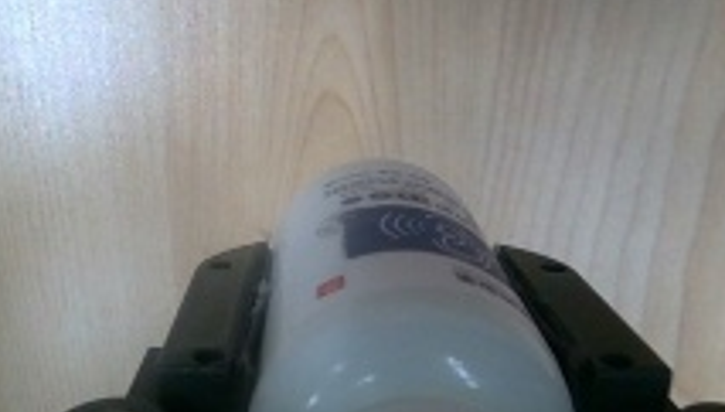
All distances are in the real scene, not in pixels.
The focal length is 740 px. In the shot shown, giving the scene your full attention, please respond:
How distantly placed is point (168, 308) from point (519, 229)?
109 millimetres

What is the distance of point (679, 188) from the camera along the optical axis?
22.7cm

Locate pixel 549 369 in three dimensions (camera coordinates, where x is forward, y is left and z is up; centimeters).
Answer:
(7.5, -1.9, -1.7)

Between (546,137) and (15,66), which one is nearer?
(15,66)

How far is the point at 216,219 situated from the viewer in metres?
0.214

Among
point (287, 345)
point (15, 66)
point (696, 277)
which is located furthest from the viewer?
point (696, 277)

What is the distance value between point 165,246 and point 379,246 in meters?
0.145

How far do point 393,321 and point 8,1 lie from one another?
0.163 m

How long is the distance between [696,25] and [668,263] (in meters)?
0.071

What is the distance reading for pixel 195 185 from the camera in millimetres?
210

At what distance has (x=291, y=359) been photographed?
0.072 m

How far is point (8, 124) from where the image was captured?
19.8 cm

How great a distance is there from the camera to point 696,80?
21.6cm

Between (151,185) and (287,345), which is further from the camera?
(151,185)

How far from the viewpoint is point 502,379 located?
0.232 feet

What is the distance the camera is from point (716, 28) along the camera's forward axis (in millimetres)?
212

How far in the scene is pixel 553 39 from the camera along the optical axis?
0.682ft

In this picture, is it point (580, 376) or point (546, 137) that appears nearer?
point (580, 376)

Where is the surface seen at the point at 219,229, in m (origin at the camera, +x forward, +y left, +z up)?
(0.215, 0.042, -0.007)

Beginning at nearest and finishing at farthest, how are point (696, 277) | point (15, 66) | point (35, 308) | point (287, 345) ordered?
point (287, 345), point (15, 66), point (35, 308), point (696, 277)

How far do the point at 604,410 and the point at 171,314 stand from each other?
16.8 centimetres

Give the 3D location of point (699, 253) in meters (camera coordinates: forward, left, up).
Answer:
(0.235, -0.103, -0.015)
